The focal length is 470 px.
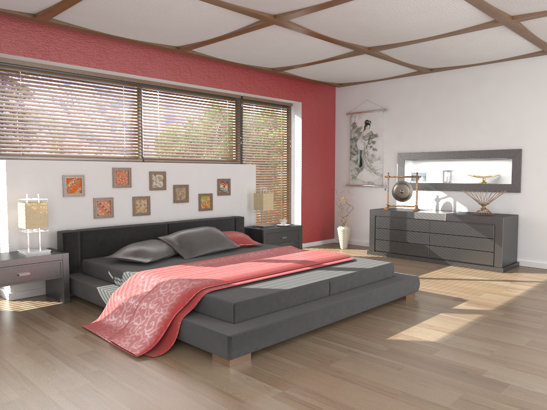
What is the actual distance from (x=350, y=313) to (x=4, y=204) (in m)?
3.04

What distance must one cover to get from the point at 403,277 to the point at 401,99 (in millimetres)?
3295

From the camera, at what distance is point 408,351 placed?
9.50ft

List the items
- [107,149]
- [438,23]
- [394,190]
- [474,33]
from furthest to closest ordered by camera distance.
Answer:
[394,190] → [107,149] → [474,33] → [438,23]

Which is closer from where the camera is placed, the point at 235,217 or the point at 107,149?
the point at 107,149

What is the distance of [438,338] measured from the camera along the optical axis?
3.11 m

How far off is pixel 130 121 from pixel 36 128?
97 cm

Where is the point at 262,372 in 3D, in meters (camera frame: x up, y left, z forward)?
(-0.91, 0.06, 2.58)

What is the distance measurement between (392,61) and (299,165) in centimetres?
205

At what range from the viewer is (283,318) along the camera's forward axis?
2.92 m

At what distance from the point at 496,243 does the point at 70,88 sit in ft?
15.6

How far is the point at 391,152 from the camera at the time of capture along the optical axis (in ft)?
22.0

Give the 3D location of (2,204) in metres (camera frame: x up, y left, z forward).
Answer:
(0.01, 2.34, 4.09)

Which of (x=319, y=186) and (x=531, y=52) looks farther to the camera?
(x=319, y=186)

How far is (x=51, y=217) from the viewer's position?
4.27m

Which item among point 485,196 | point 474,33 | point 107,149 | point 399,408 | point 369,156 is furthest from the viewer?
point 369,156

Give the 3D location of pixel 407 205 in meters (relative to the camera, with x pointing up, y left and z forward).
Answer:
(-0.01, -1.76, 6.21)

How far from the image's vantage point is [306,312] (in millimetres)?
3076

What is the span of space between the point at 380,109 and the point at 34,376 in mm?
5598

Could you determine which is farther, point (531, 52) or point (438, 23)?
point (531, 52)

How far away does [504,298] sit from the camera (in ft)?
13.5

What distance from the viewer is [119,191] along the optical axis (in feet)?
15.5

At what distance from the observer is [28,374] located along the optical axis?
256 cm
